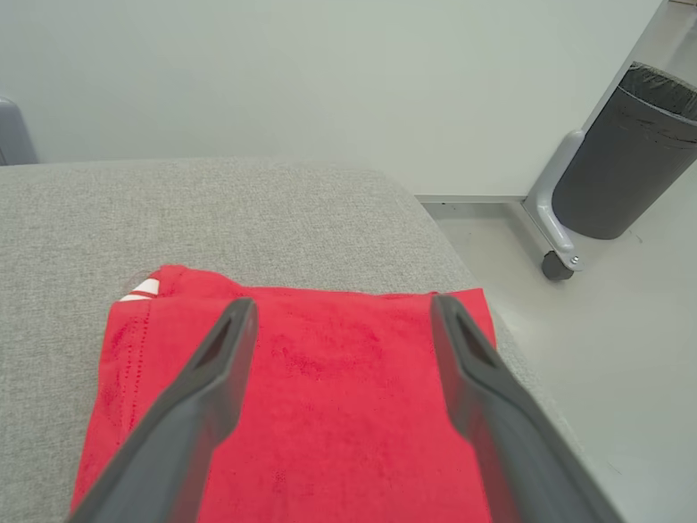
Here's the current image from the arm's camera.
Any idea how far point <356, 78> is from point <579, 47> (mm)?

395

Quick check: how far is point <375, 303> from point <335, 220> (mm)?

115

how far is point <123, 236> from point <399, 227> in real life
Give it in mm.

213

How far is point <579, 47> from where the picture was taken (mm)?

769

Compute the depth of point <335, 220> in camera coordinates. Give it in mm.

354

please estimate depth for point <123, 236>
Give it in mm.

284

